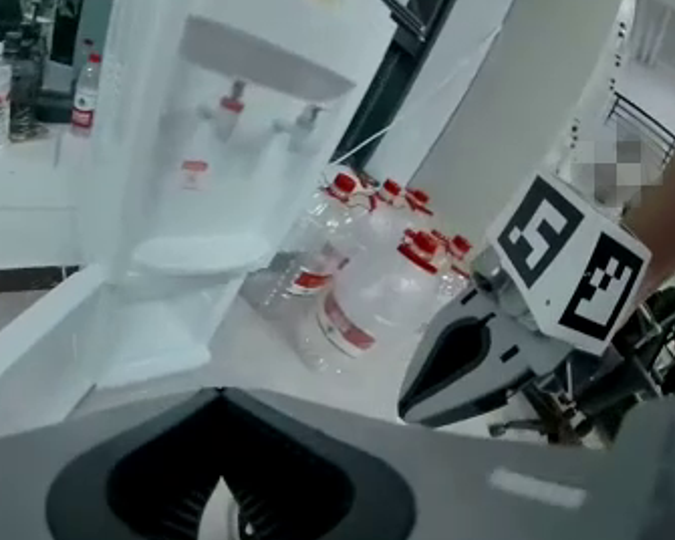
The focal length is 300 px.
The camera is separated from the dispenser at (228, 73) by 25.9 cm.
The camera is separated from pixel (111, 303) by 38.6 cm.
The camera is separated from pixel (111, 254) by 31.3 cm.
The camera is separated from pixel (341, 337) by 85.8 cm.
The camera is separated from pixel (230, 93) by 27.8 cm.
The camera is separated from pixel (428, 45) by 122.8 cm.
